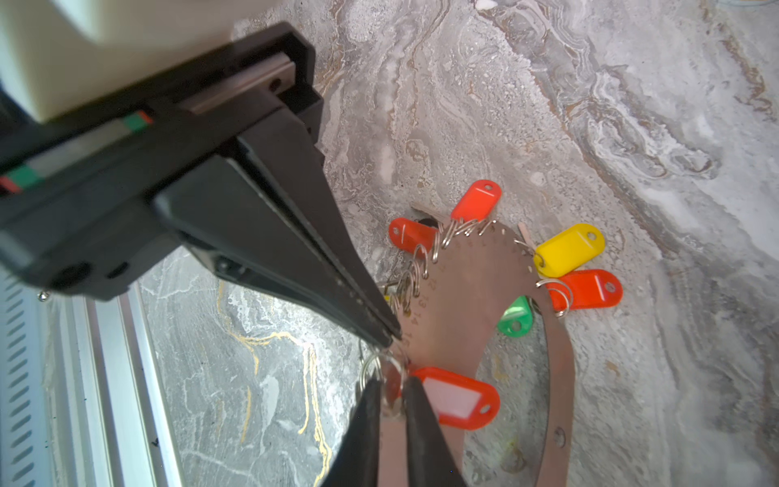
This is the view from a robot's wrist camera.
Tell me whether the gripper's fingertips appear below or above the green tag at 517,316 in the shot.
Below.
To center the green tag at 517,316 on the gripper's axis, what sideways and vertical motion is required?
Right: 7.3 cm / down: 2.0 cm.
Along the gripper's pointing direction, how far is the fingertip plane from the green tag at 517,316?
~5.7 cm.
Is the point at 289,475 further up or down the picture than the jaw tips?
Down.
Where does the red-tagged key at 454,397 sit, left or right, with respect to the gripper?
Right.
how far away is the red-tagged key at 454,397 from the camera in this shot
~11.3 cm.
